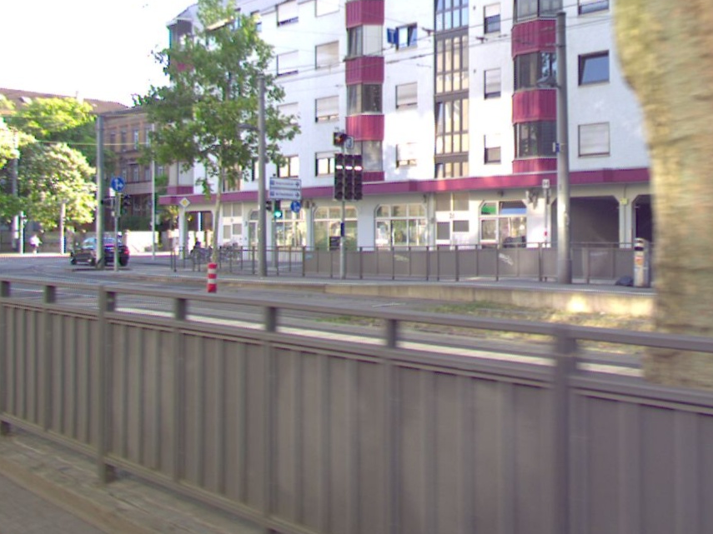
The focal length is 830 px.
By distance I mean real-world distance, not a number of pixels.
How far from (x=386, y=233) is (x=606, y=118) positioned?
13.2 m

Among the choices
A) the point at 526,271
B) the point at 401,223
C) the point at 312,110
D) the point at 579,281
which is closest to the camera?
the point at 579,281

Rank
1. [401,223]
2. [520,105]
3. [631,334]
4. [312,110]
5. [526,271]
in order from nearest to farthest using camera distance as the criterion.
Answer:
[631,334] → [526,271] → [520,105] → [401,223] → [312,110]

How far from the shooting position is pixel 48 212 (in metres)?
74.6

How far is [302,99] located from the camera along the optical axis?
45.1 meters

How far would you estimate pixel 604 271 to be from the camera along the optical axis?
62.2 feet

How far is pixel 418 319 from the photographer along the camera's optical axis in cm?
1556

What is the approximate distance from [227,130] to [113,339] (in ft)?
61.7

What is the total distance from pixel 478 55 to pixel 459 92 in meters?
1.88

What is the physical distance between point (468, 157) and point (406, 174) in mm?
3922

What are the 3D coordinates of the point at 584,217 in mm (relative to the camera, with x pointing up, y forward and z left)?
(2049, 34761, -9799)

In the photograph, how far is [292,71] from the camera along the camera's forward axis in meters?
45.8

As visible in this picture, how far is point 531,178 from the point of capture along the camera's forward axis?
32.7 meters

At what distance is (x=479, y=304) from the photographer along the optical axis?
56.4ft

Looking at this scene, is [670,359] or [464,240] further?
[464,240]

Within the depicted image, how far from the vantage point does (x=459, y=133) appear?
121 ft

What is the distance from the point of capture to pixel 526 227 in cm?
3389

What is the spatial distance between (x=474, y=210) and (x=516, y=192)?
3626mm

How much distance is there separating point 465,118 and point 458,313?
78.5 feet

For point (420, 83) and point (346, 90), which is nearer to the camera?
point (420, 83)

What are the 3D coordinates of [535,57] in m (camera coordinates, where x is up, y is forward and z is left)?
(8.22, 32.43, -7.20)

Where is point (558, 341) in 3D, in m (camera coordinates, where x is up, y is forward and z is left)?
(-1.11, 12.26, -3.03)

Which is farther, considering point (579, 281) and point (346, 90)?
point (346, 90)
